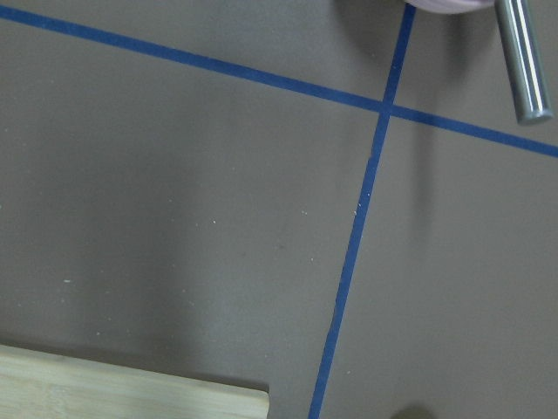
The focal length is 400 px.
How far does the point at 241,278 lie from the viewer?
1.148ft

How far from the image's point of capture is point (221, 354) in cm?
35.2

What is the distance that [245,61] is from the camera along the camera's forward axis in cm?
33.8

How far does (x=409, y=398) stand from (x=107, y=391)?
265mm

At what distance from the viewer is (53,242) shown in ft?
1.094

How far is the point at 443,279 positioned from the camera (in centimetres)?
36.7

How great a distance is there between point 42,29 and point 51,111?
0.213ft

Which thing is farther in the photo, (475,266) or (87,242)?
(475,266)

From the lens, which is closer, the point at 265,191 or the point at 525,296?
the point at 265,191

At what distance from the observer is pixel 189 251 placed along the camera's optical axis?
344 mm

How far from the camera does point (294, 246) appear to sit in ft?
1.156

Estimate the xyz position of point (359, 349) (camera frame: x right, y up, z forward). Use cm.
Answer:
(7.2, -12.8, 36.4)

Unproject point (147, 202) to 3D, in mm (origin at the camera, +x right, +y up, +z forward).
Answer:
(-111, 5, 338)

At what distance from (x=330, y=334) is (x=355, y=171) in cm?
14.7

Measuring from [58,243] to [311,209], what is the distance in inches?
8.41

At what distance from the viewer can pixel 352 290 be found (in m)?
0.360

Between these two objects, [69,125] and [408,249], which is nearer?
[69,125]

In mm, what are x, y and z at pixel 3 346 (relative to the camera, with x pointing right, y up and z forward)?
(-228, -114, 330)

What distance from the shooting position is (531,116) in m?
0.235

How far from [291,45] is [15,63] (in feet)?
0.733

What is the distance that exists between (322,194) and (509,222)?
177mm
